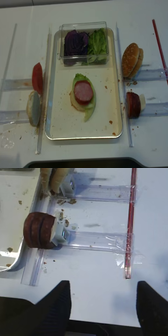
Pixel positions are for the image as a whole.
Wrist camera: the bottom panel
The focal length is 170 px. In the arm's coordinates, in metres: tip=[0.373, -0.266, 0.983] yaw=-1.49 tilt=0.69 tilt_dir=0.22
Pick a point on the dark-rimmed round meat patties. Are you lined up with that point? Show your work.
Dark-rimmed round meat patties: pixel (38, 234)
Going straight down, the gripper lands at: (114, 292)
Gap right in the image ≈ -0.118 m
Gap up in the image ≈ 0.088 m
Image right, in the arm's axes = (cos(yaw), sin(yaw)) = (cos(-1.49), sin(-1.49)) = (0.081, -0.997)
Image up, in the arm's axes = (-sin(yaw), cos(yaw)) = (0.997, 0.081)
Move = gap right × image right + gap up × image up = -0.118 × (0.081, -0.997) + 0.088 × (0.997, 0.081) = (0.078, 0.125) m
Target = tip + move = (0.373, -0.266) + (0.078, 0.125) = (0.451, -0.141) m
Length of the move = √(0.078² + 0.125²) = 0.147 m
Lined up (within 0.02 m)? 0.147 ≥ 0.02, so no
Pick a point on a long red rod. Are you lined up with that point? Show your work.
Long red rod: pixel (130, 220)
Going straight down, the gripper lands at: (114, 292)
Gap right in the image ≈ 0.033 m
Gap up in the image ≈ 0.138 m
Image right, in the arm's axes = (cos(yaw), sin(yaw)) = (cos(-1.49), sin(-1.49)) = (0.081, -0.997)
Image up, in the arm's axes = (-sin(yaw), cos(yaw)) = (0.997, 0.081)
Move = gap right × image right + gap up × image up = 0.033 × (0.081, -0.997) + 0.138 × (0.997, 0.081) = (0.140, -0.022) m
Target = tip + move = (0.373, -0.266) + (0.140, -0.022) = (0.513, -0.288) m
Length of the move = √(0.140² + (-0.022)²) = 0.142 m
Lined up (within 0.02 m)? 0.142 ≥ 0.02, so no
